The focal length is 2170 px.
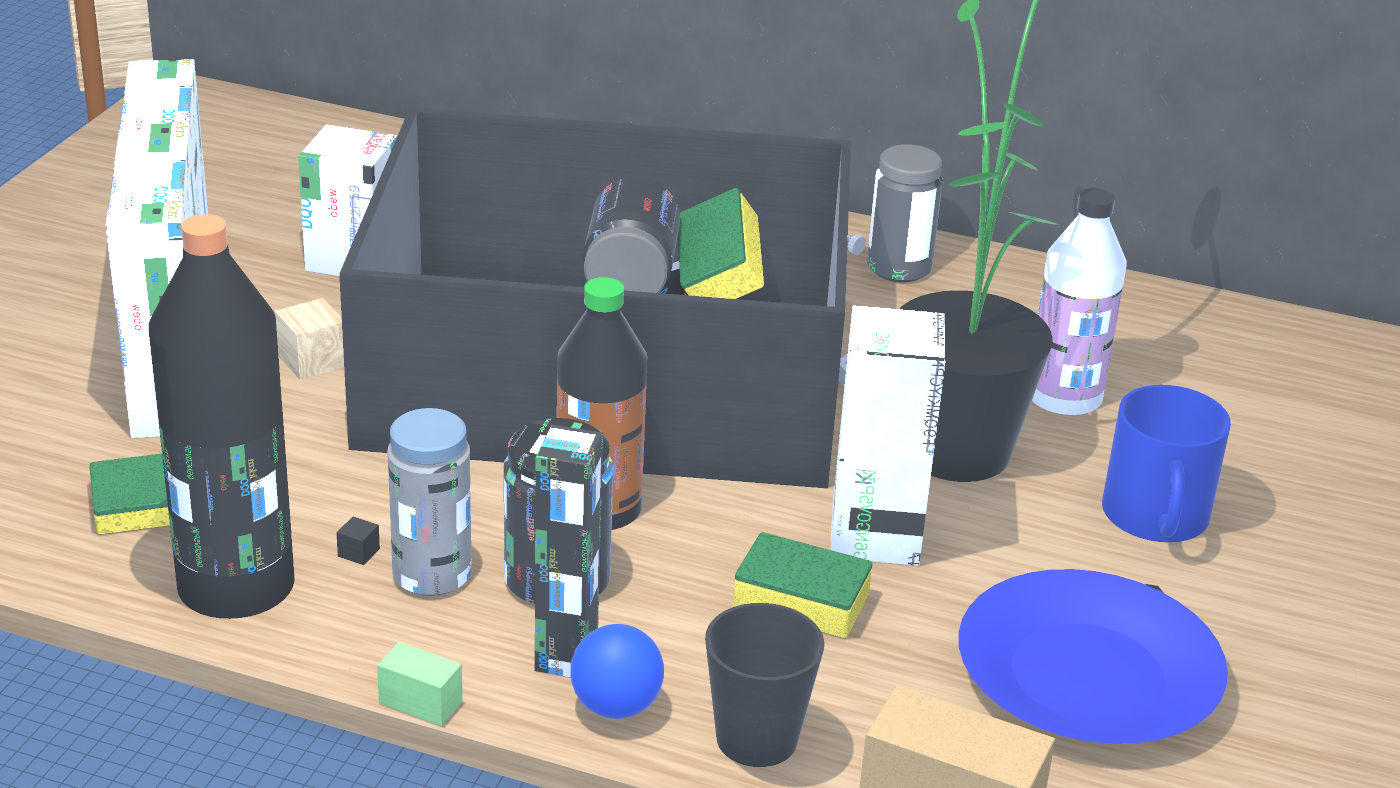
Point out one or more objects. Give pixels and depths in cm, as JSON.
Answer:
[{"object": "jar", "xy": [633, 235], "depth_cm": 183.0}, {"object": "bottle", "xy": [1081, 307], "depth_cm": 184.3}]

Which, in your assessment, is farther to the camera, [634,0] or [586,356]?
[634,0]

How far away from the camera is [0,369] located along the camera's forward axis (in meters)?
1.886

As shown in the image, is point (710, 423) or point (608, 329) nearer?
point (608, 329)

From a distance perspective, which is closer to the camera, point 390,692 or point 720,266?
point 390,692

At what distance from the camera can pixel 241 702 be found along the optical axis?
2.884 m

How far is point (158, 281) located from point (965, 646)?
0.697 meters

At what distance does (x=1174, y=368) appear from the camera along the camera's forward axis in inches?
77.77

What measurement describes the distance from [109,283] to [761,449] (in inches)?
25.95

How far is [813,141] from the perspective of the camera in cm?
194.6

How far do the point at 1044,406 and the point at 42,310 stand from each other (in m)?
0.905

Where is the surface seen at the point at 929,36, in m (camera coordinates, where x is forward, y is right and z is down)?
(2.068, 0.219, -0.340)

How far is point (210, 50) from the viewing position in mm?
2364

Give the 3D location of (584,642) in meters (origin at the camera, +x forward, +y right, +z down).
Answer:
(1.530, -0.081, 0.175)

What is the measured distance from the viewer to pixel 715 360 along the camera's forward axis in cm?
173.4

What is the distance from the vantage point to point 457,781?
109.38 inches

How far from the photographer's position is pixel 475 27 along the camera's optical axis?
7.331 ft

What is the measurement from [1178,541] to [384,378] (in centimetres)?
65.7
